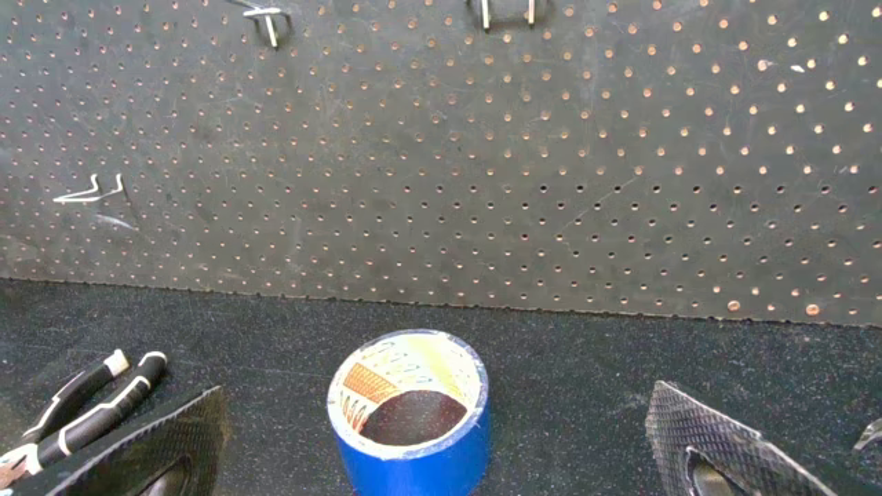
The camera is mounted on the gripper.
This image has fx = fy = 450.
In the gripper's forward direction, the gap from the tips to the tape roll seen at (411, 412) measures 137 millimeters.
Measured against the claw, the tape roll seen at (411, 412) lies left.
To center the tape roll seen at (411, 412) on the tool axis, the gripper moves 21 millimeters left and 159 millimeters down.
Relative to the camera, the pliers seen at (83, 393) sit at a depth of 331 millimeters.
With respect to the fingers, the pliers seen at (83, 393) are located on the left.
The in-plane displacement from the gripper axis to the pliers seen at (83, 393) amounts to 266 millimeters left and 175 millimeters down.
